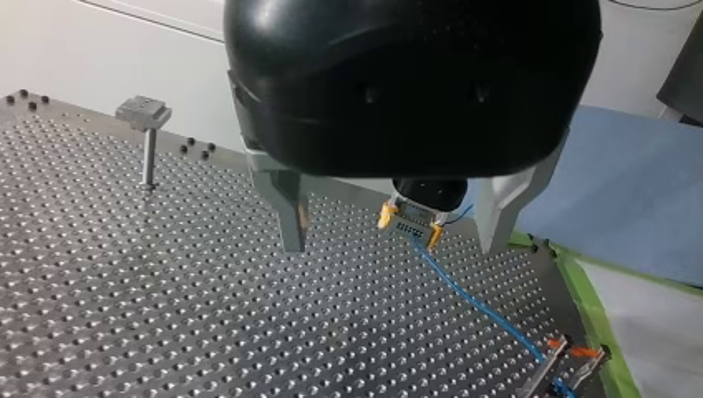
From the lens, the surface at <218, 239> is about 56.4 cm away.
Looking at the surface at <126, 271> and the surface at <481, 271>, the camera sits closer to the surface at <126, 271>.
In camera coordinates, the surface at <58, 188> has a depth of 56.0 cm.
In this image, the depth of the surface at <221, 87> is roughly 115.6 cm.
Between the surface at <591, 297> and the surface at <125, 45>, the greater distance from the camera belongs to the surface at <125, 45>.
